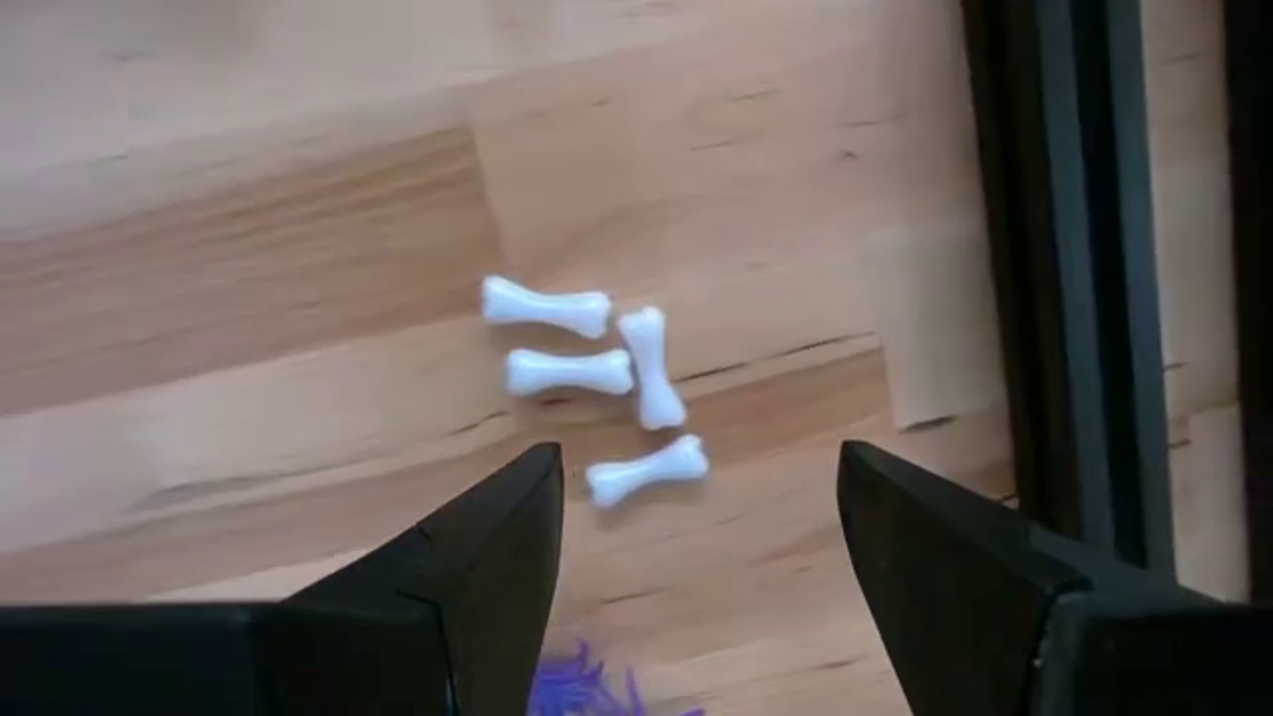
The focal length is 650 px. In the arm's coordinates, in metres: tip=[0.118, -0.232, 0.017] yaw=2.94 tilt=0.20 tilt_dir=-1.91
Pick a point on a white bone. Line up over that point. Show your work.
White bone: pixel (577, 311)
Spot straight below the gripper: (694, 419)
Offset right in the picture ≈ -0.025 m
Offset up in the picture ≈ 0.023 m
Picture right, in the arm's axes = (cos(yaw), sin(yaw)) = (cos(2.94), sin(2.94)) = (-0.980, 0.200)
Picture up, in the arm's axes = (-sin(yaw), cos(yaw)) = (-0.200, -0.980)
Move = offset right × picture right + offset up × picture up = -0.025 × (-0.980, 0.200) + 0.023 × (-0.200, -0.980) = (0.020, -0.028) m
New position = tip + move = (0.118, -0.232) + (0.020, -0.028) = (0.138, -0.260) m
Length of the move = √(0.020² + (-0.028)²) = 0.034 m
Lined up before moving (within 0.02 m)? 0.034 ≥ 0.02, so no
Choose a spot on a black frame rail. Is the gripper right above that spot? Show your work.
Black frame rail: pixel (1055, 48)
Spot straight below the gripper: (694, 419)
Offset right in the picture ≈ 0.063 m
Offset up in the picture ≈ 0.073 m
Picture right, in the arm's axes = (cos(yaw), sin(yaw)) = (cos(2.94), sin(2.94)) = (-0.980, 0.200)
Picture up, in the arm's axes = (-sin(yaw), cos(yaw)) = (-0.200, -0.980)
Move = offset right × picture right + offset up × picture up = 0.063 × (-0.980, 0.200) + 0.073 × (-0.200, -0.980) = (-0.076, -0.059) m
New position = tip + move = (0.118, -0.232) + (-0.076, -0.059) = (0.042, -0.291) m
Length of the move = √((-0.076)² + (-0.059)²) = 0.096 m
Lined up (within 0.02 m)? 0.096 ≥ 0.02, so no
